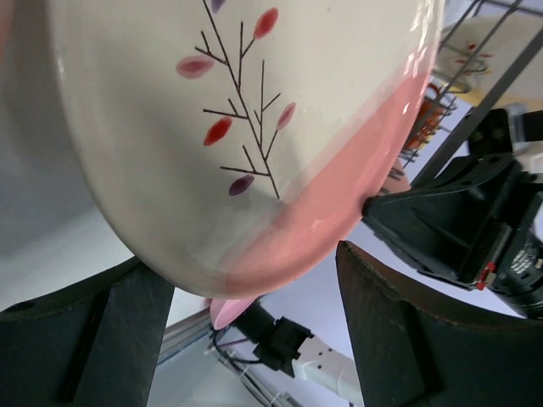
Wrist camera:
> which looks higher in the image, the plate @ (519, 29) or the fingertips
The plate @ (519, 29)
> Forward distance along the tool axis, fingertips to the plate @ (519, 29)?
~245 mm
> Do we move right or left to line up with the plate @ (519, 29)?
Right
